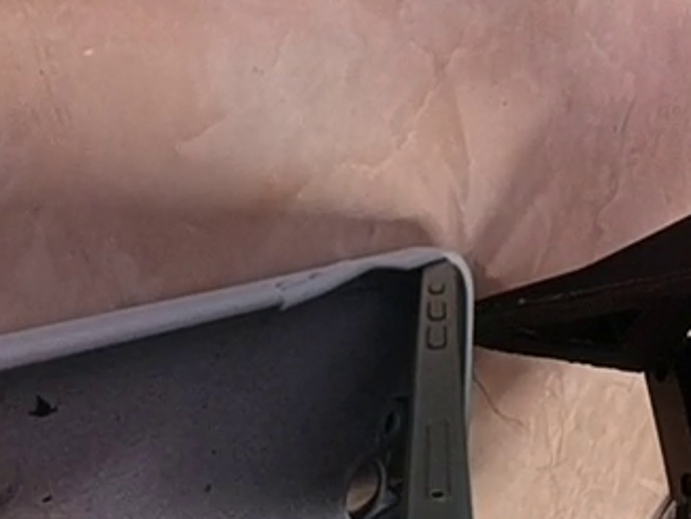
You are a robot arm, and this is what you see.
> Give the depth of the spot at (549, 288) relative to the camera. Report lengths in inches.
The camera is 7.7 inches from the spot at (549, 288).
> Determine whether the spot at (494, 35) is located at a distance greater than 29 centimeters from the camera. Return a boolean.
false
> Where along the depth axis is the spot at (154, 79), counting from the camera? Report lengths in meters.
0.127 meters or so.
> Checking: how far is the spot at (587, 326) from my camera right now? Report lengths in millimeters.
209 millimeters, roughly.
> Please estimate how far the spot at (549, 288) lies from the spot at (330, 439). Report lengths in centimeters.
Looks like 7.2 centimeters.
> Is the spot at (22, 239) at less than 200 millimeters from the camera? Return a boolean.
true
